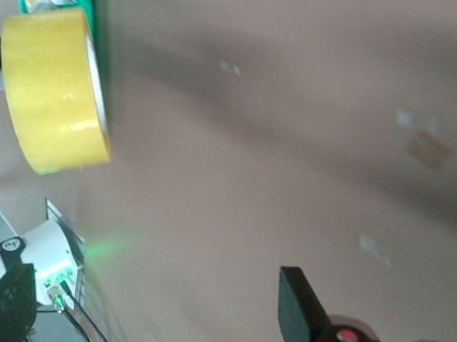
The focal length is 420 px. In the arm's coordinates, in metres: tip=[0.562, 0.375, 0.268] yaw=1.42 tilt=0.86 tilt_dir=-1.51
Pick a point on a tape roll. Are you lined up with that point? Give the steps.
Tape roll: pixel (51, 80)
Spot straight below the gripper: (422, 134)
Gap right in the picture ≈ -0.126 m
Gap up in the picture ≈ 0.061 m
Picture right, in the arm's axes = (cos(yaw), sin(yaw)) = (cos(1.42), sin(1.42)) = (0.150, 0.989)
Picture up, in the arm's axes = (-sin(yaw), cos(yaw)) = (-0.989, 0.150)
Move = gap right × picture right + gap up × picture up = -0.126 × (0.150, 0.989) + 0.061 × (-0.989, 0.150) = (-0.079, -0.115) m
New position = tip + move = (0.562, 0.375) + (-0.079, -0.115) = (0.483, 0.260) m
Length of the move = √((-0.079)² + (-0.115)²) = 0.140 m
Lined up (within 0.02 m)? 0.140 ≥ 0.02, so no
